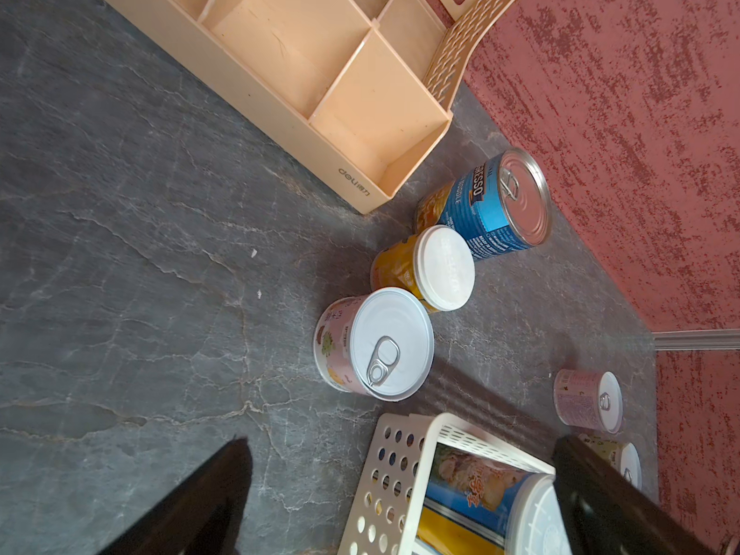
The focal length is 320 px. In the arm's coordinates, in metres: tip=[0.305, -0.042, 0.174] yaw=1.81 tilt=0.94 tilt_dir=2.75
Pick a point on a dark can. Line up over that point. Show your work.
Dark can: at (494, 203)
Going straight down, the gripper lands at: (254, 400)
Error right in the picture: about 0.145 m
Error up in the picture: about 0.142 m
Picture right, in the arm's axes = (cos(yaw), sin(yaw)) = (cos(1.81), sin(1.81)) = (-0.237, 0.972)
Picture up, in the arm's axes = (-sin(yaw), cos(yaw)) = (-0.972, -0.237)
Move = error right * picture right + error up * picture up = 0.145 * (-0.237, 0.972) + 0.142 * (-0.972, -0.237) = (-0.172, 0.107) m
New position = tip + move = (0.305, -0.042) + (-0.172, 0.107) = (0.133, 0.065) m
Length of the move = sqrt((-0.172)^2 + 0.107^2) = 0.203 m
Lined up before moving (within 0.02 m)? 0.203 >= 0.02, so no
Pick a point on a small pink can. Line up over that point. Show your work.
Small pink can: at (587, 392)
Going straight down, the gripper lands at: (254, 400)
Error right in the picture: about 0.414 m
Error up in the picture: about -0.017 m, after correcting for the viewing angle (in raw pixels, the point is above the landing spot)
Picture right, in the arm's axes = (cos(yaw), sin(yaw)) = (cos(1.81), sin(1.81)) = (-0.237, 0.972)
Picture up, in the arm's axes = (-sin(yaw), cos(yaw)) = (-0.972, -0.237)
Move = error right * picture right + error up * picture up = 0.414 * (-0.237, 0.972) + (-0.017) * (-0.972, -0.237) = (-0.082, 0.406) m
New position = tip + move = (0.305, -0.042) + (-0.082, 0.406) = (0.223, 0.364) m
Length of the move = sqrt((-0.082)^2 + 0.406^2) = 0.414 m
Lined up before moving (within 0.02 m)? 0.414 >= 0.02, so no
